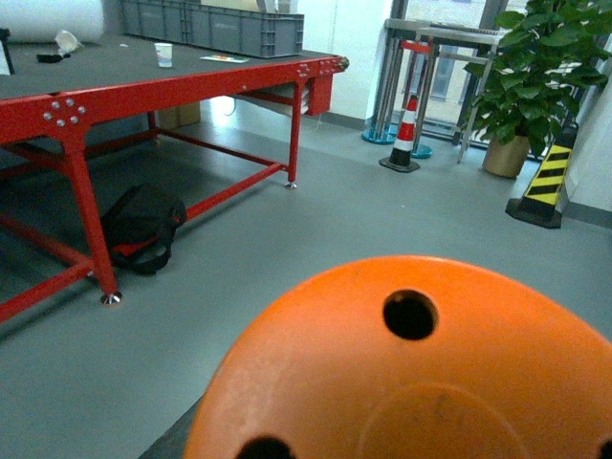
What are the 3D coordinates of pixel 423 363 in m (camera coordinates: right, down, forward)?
(0.021, 0.025, 0.074)

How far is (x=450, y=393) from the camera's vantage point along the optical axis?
70mm

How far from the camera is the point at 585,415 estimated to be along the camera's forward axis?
6.7cm

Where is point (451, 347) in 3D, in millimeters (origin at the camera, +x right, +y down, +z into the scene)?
(28, 22, 76)

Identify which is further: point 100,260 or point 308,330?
point 100,260

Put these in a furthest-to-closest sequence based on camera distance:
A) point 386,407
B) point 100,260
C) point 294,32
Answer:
point 294,32, point 100,260, point 386,407

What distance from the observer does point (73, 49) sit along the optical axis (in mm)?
1697

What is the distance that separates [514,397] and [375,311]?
30 mm

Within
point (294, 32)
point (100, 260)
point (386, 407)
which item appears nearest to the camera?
point (386, 407)

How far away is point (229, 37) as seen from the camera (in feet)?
7.24

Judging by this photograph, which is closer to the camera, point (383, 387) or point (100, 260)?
point (383, 387)

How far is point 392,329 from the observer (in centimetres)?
8.8

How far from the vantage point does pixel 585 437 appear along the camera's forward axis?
2.53 inches

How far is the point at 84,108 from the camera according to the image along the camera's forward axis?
3.804 feet

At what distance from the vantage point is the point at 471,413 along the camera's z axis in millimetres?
68

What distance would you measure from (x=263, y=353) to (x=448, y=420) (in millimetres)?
37

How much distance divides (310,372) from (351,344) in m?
0.01

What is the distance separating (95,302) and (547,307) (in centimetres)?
173.3

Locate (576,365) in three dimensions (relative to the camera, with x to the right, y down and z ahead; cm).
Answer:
(5.1, 2.5, 7.3)

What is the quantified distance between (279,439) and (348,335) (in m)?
0.02

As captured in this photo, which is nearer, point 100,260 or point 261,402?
point 261,402

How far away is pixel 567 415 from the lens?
6.7 cm
